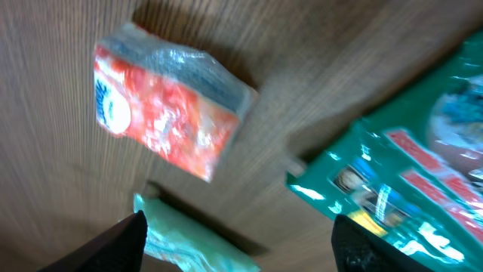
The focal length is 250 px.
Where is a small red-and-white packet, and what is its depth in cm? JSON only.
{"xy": [167, 113], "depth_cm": 11.3}
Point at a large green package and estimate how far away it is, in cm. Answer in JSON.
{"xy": [408, 166], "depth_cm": 11.1}
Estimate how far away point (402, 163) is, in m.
0.111
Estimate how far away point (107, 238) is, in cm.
7.0
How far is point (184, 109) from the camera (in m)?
0.109
